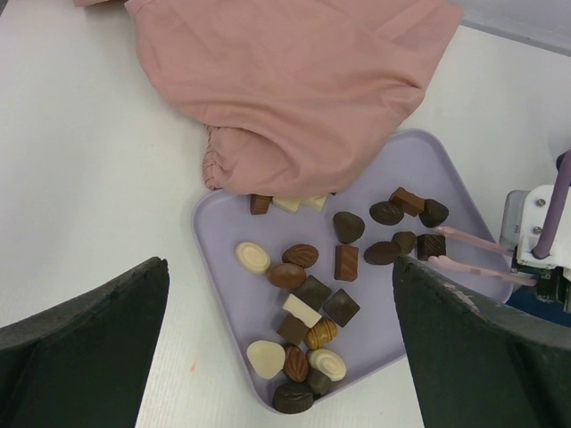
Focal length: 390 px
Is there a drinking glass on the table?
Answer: No, there isn't one.
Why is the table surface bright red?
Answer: It isn't red; it's white.
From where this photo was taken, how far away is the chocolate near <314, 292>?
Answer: Roughly 14.5 inches.
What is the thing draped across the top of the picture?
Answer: It is a piece of salmon-pink fabric.
